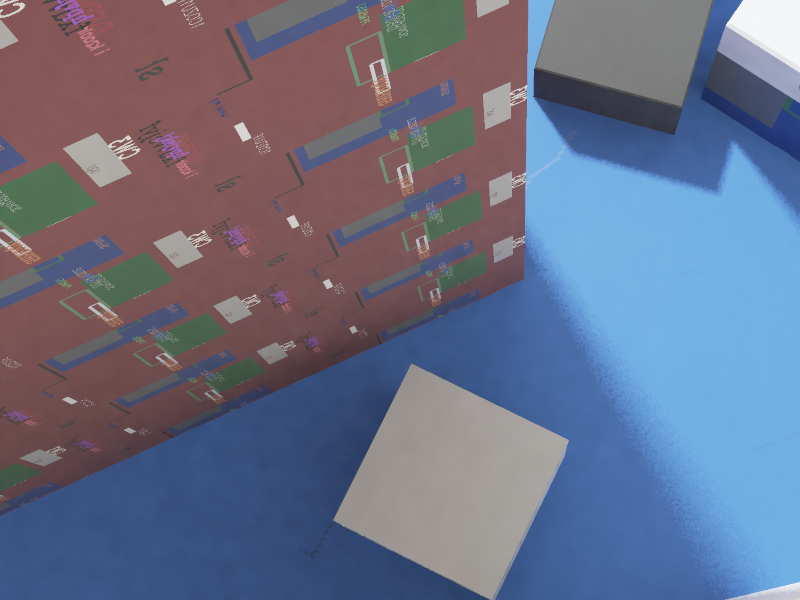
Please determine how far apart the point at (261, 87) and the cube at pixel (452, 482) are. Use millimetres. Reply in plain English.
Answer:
Close to 172 mm.
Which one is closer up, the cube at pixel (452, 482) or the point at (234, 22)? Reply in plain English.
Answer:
The point at (234, 22) is closer.
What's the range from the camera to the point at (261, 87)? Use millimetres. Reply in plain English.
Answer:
The depth is 221 mm.
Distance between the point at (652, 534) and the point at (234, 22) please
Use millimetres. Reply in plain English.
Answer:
Straight line: 240 mm.
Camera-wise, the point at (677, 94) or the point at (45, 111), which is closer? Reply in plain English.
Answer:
It's the point at (45, 111).
